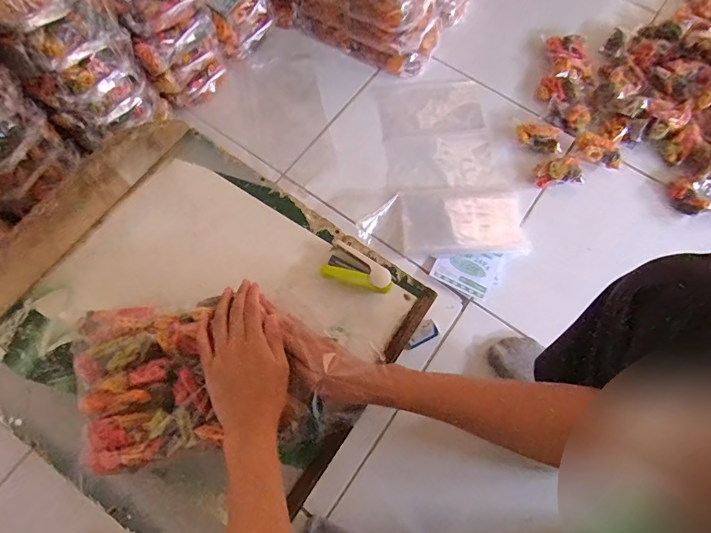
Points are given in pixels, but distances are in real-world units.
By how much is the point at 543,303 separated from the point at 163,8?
75.1cm

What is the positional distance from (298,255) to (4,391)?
0.352 metres

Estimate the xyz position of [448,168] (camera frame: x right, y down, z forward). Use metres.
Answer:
(0.174, -0.182, 0.768)

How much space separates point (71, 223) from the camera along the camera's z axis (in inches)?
18.97

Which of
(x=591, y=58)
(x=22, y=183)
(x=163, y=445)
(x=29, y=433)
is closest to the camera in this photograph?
(x=163, y=445)

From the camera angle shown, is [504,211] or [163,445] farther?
[504,211]

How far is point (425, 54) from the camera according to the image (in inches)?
32.04

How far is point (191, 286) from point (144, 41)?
1.419ft

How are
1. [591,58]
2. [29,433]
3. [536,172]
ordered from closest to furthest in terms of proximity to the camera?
[29,433] → [536,172] → [591,58]

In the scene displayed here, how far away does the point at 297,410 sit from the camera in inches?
16.66

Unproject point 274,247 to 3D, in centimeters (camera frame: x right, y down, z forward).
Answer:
(-10.3, -2.4, 52.3)

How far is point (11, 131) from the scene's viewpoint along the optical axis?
0.557m

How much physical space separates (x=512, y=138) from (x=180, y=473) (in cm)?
75.0

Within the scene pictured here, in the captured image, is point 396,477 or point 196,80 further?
point 196,80

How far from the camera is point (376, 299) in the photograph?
51.2 centimetres

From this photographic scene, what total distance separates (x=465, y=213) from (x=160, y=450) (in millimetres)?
569

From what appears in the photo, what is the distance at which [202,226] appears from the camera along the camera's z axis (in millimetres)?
530

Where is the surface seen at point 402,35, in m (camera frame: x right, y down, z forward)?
(0.085, -0.419, 0.745)

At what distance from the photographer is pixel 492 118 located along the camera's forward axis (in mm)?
800

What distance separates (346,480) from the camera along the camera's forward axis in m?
0.591

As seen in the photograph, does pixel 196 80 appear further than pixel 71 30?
Yes

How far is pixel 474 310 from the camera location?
67.9 centimetres

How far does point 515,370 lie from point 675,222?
421mm
